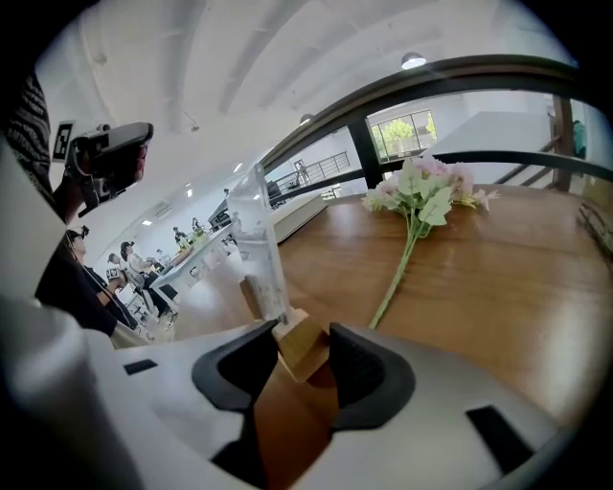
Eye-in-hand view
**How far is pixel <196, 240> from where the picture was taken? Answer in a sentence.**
The range from the camera to pixel <196, 240> is 136.4 centimetres.

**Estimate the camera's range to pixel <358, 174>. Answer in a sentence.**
The estimated depth of pixel <358, 174> from the camera is 45.0 centimetres.

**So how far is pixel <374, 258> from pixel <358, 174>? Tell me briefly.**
Straight-line distance, pixel <374, 258> to pixel <358, 174>: 39.8 centimetres.

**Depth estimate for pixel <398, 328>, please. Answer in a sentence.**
Relative to the camera, pixel <398, 328> sits at a depth of 9.6 centimetres.

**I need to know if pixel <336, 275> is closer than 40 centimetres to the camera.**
Yep.

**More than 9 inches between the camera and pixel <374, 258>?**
Nope.

